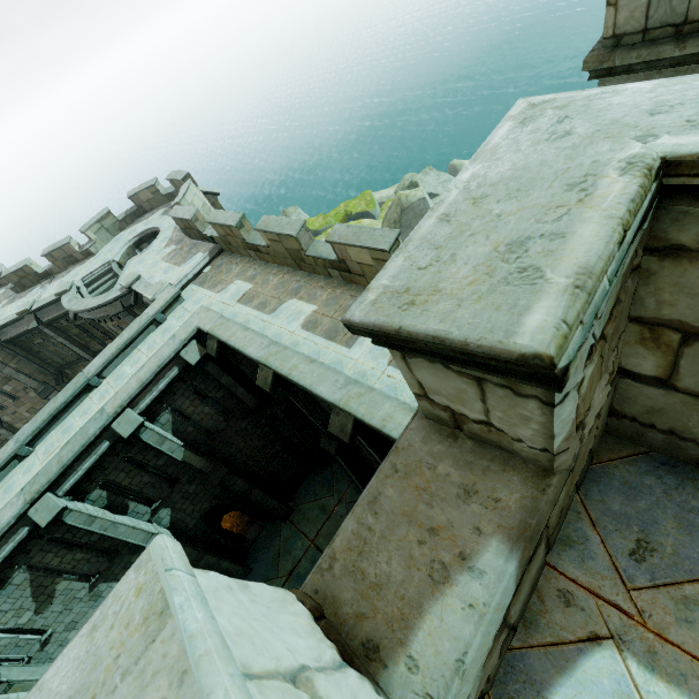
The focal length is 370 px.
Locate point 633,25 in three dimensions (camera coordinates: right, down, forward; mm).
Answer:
(3418, -3897, 4386)

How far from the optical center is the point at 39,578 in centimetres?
1220

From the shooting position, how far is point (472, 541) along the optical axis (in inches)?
52.0

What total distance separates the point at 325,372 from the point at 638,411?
775 centimetres

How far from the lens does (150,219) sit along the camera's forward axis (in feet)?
77.5

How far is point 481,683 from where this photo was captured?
4.55 feet

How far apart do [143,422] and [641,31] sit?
14.4 metres

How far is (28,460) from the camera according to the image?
1327 centimetres

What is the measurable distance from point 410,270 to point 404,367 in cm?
40

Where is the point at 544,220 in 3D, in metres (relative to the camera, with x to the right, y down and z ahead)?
(0.53, -0.35, 1.00)

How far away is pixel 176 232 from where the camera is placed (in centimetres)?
2029

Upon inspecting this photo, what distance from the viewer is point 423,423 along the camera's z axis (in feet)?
5.75

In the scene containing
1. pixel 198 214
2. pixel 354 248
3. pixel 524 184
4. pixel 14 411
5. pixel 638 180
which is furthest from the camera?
pixel 14 411

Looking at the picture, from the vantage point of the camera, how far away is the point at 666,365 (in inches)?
57.4

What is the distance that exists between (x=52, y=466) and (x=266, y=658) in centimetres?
1419

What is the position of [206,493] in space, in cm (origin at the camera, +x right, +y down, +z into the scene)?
(-616, 618, 1596)

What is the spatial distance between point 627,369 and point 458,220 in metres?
1.06

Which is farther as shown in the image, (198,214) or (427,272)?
(198,214)

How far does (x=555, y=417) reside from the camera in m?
1.03

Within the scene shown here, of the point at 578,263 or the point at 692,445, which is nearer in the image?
the point at 578,263

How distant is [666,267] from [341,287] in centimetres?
1112

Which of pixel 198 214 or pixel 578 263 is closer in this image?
pixel 578 263

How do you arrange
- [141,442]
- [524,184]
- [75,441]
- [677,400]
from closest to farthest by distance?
[524,184], [677,400], [75,441], [141,442]
